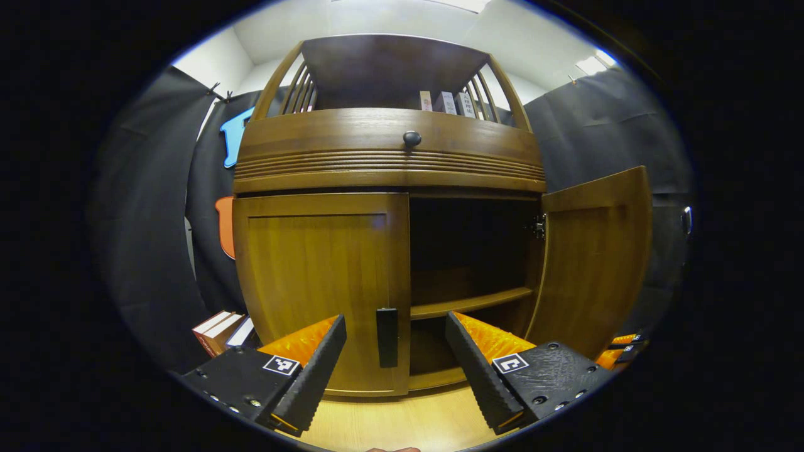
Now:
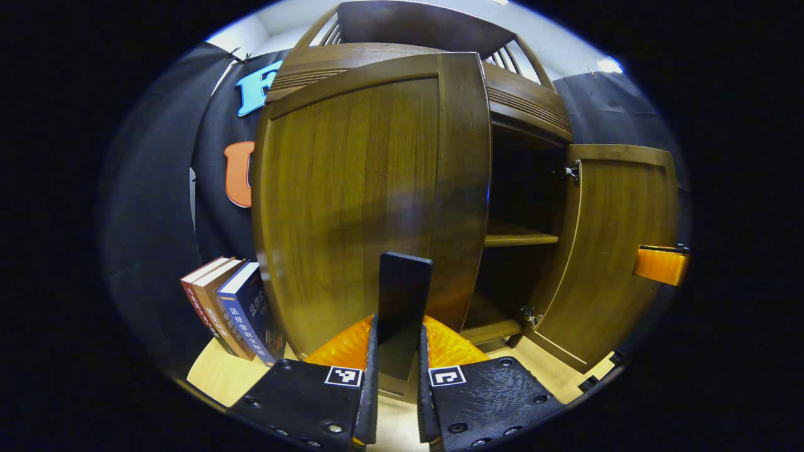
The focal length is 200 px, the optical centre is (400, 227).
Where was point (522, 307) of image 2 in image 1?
hidden
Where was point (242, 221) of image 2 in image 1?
[236, 274]
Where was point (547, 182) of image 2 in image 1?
[520, 237]
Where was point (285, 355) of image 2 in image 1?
hidden
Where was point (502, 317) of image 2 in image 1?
hidden
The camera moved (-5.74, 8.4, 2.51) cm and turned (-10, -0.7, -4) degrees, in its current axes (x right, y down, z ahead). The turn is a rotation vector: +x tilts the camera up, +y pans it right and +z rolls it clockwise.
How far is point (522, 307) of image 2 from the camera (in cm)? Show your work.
Match in image 1: hidden, so can't triangulate
Depth by eye ≈ 39.6 cm
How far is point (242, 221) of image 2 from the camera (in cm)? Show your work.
Match in image 1: (236, 274)
Lens distortion: too large to triangulate
Depth by eye ≈ 56.1 cm
